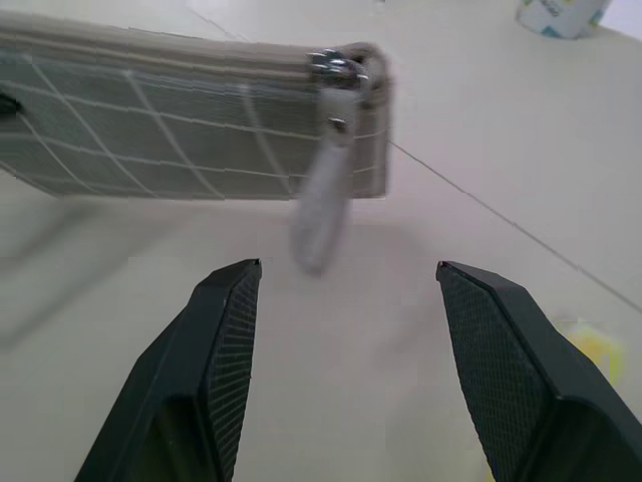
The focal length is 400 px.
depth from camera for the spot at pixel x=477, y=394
Around 7.8 centimeters

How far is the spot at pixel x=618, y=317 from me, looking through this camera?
Around 21.0 centimeters

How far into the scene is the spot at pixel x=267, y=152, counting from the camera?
Around 16.0 centimeters

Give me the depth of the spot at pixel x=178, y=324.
Around 6.9 centimeters

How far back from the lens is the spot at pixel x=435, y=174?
Around 28.0 centimeters

